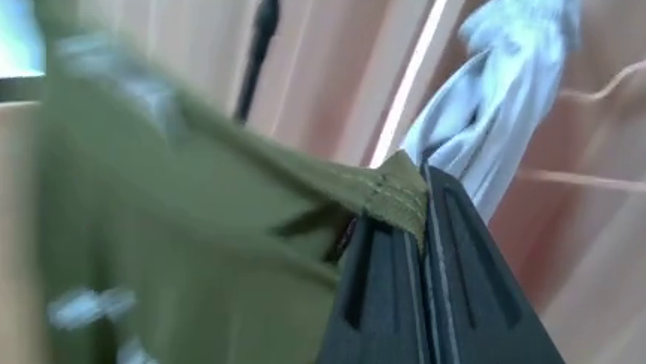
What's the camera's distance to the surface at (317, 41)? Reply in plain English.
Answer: Along the camera's viewing axis, the surface at (317, 41) is 83.0 cm out.
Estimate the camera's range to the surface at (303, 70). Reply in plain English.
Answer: The surface at (303, 70) lies at roughly 87.2 cm from the camera.
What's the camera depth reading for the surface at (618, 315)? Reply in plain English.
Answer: The camera is separated from the surface at (618, 315) by 63.0 cm.
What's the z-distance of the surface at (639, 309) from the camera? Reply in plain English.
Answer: The surface at (639, 309) appears at a camera distance of 60.9 cm.
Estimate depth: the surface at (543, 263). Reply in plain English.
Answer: The camera sees the surface at (543, 263) at a depth of 68.7 cm.
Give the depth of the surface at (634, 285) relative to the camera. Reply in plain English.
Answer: The range from the camera to the surface at (634, 285) is 60.6 cm.
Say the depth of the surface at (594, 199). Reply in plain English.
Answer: The camera is separated from the surface at (594, 199) by 61.8 cm.
